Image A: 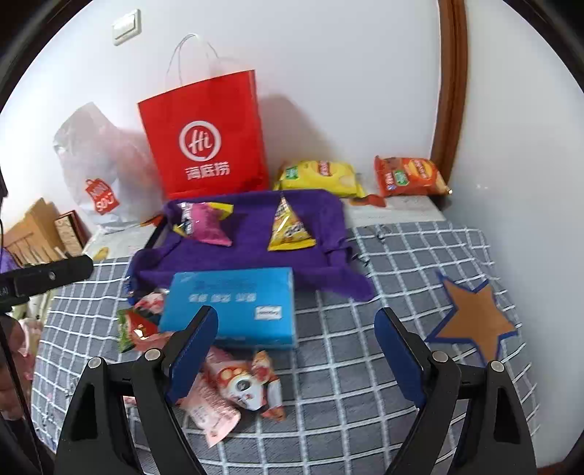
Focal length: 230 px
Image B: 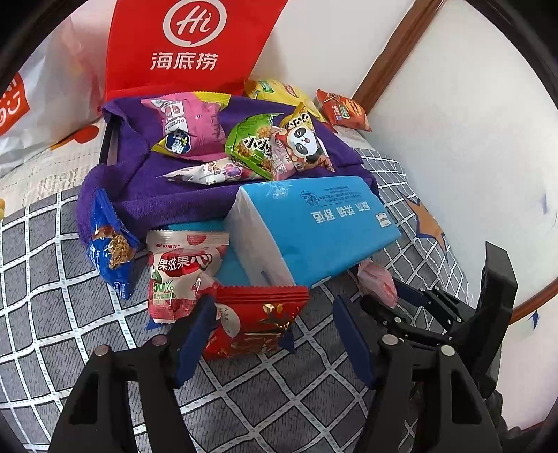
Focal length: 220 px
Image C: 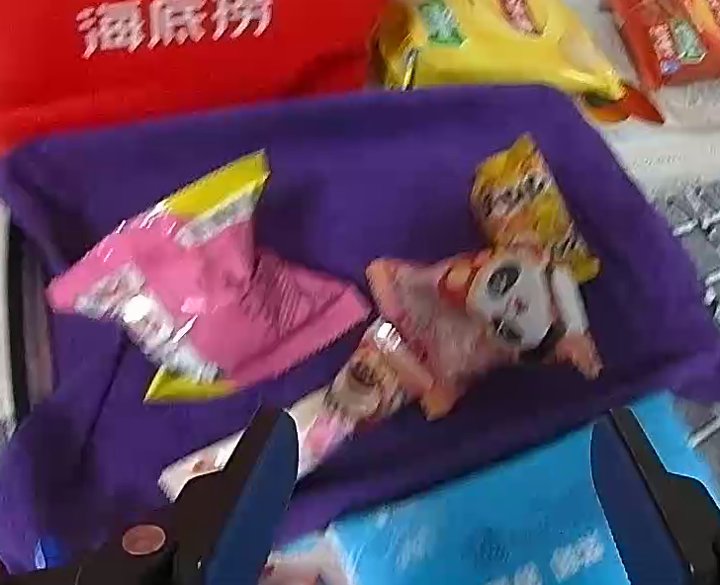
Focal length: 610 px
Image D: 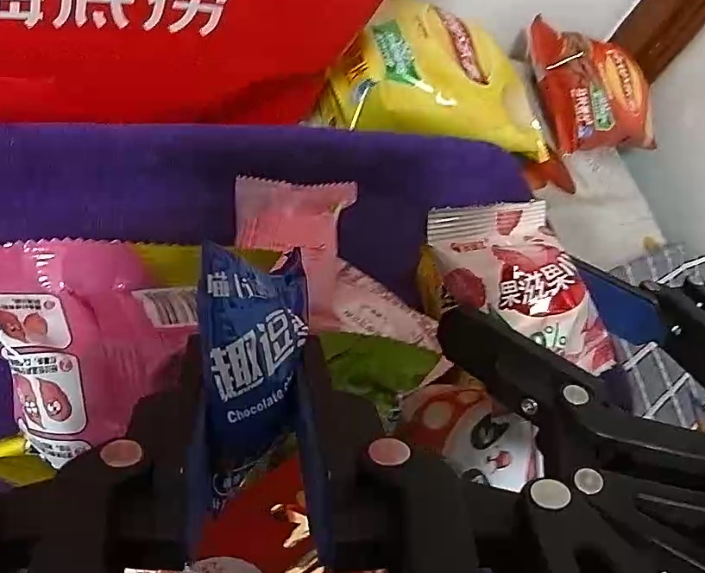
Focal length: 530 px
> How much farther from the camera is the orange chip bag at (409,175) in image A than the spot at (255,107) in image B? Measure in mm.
159
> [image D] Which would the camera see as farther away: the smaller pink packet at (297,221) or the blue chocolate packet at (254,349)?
smaller pink packet
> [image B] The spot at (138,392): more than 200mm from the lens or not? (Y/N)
N
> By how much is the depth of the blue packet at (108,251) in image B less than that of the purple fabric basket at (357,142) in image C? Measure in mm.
233
